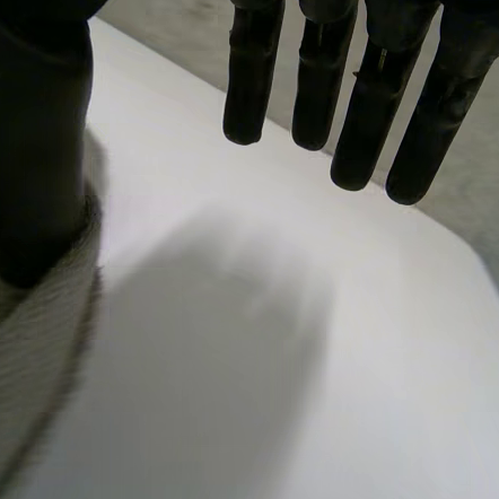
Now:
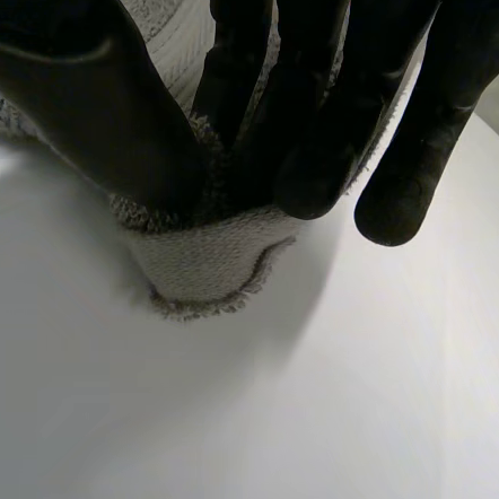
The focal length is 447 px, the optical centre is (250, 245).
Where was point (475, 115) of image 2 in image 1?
[427, 217]
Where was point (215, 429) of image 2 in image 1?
out of view
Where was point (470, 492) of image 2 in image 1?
out of view
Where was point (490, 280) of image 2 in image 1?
[490, 456]
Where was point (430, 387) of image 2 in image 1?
out of view
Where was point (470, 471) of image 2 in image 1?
out of view
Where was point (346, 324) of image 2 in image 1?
out of view
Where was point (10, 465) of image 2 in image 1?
out of view
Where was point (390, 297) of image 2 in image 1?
out of view
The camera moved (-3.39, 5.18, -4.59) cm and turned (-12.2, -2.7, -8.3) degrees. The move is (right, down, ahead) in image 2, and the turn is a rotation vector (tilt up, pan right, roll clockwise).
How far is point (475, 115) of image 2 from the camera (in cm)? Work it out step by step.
Same point in image 1: (427, 217)
Lens distortion: small
Corrected for the turn = (427, 217) rotated by (12.2, 2.7, 8.3) degrees = (467, 147)
Shift in y = 147 - 115 = 32 px
Pixels from centre = 147 - 245 = -98 px
Depth = (focal length · move down - pixels from centre · move ahead) / shift = (447 · 5.18 - (-98) · (-4.59)) / 32 = (2315.46 - 449.82) / 32 = 1865.64 / 32 = 58.3 cm
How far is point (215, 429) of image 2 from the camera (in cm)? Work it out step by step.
Same point in image 1: out of view, so can't triangulate
Depth by eye ≈ 12.5 cm
